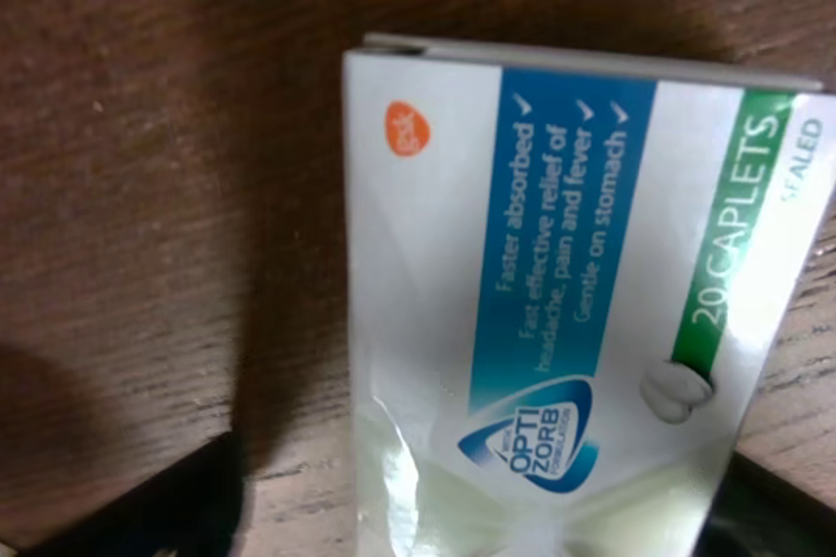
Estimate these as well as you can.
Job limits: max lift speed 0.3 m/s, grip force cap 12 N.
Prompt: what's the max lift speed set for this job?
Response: 0.3 m/s

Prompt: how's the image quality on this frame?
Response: It's a bit soft and blurry, with some glare on the glossy packaging, but the larger print is still readable.

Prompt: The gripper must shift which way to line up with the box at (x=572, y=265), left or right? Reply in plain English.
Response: The lateral correction needed for the box at (x=572, y=265) is to the right.

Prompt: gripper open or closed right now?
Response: The gripper looks open, with its two dark fingertips spread wide apart at the bottom of the frame.

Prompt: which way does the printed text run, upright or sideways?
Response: sideways, reading bottom to top

